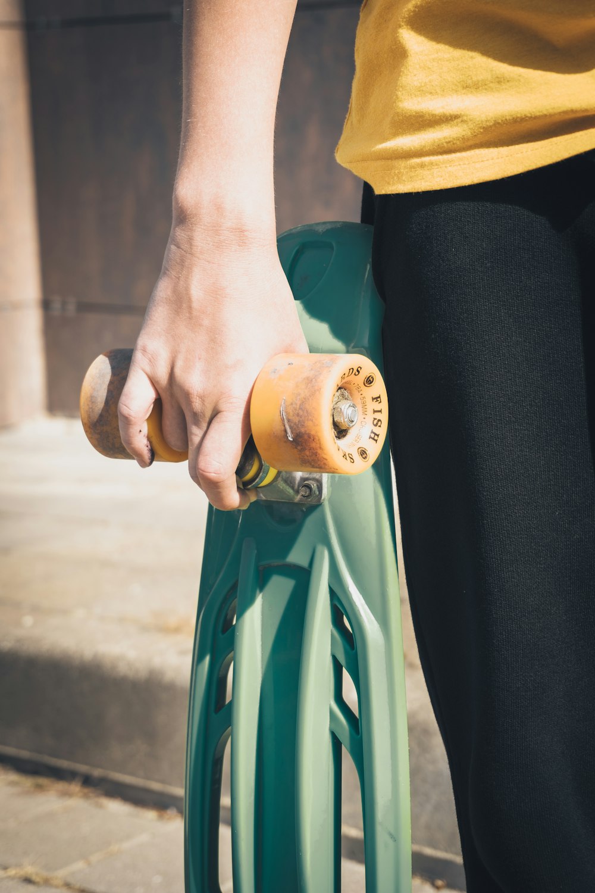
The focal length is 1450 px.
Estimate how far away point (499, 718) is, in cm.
69.5
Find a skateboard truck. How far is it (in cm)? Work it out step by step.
Position in the image: (281, 421)
Opposite edges: (80, 412), (385, 426)
Size in pixels = sqrt((385 - 80)**2 + (426 - 412)**2) = 305 px
True size ~ 14.8 cm
Depth = focal length * true size / size in pixels = 1450 * 14.8 / 305 = 70.4 cm
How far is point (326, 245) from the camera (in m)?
0.805
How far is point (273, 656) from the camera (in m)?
0.794
